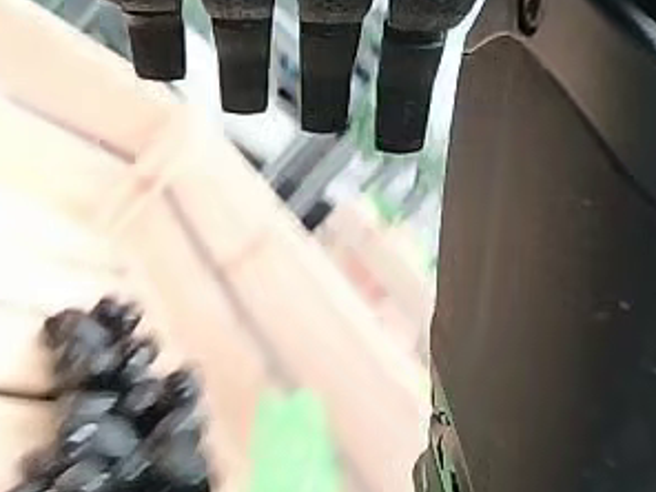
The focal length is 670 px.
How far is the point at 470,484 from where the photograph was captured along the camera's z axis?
94 millimetres

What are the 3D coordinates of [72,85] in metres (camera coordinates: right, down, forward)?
(-0.179, -0.113, 0.450)

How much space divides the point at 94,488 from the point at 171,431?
44 millimetres

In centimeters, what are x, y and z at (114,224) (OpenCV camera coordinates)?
(-16.8, -1.7, 52.0)

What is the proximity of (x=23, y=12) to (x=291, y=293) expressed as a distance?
9.82 inches

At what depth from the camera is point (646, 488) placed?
0.072 m

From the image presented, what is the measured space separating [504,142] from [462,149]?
11mm

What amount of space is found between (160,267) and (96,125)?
115 millimetres

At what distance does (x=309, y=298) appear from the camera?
0.416m

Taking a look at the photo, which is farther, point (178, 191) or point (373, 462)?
point (178, 191)

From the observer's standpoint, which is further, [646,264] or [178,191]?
[178,191]

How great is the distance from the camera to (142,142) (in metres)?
0.510

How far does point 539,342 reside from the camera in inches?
2.87

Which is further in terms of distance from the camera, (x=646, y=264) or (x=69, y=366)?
(x=69, y=366)

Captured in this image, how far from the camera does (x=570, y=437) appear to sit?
0.074 metres

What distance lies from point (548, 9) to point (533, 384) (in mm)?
39

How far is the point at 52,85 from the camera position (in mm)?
441

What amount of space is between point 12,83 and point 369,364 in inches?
11.51

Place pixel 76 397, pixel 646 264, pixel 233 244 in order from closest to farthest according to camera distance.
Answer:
1. pixel 646 264
2. pixel 76 397
3. pixel 233 244

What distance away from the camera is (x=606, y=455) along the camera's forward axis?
7.2 centimetres

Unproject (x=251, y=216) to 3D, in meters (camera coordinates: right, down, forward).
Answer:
(-0.053, -0.021, 0.461)

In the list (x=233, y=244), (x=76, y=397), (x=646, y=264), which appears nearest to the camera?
(x=646, y=264)

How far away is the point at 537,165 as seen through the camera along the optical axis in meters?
0.067
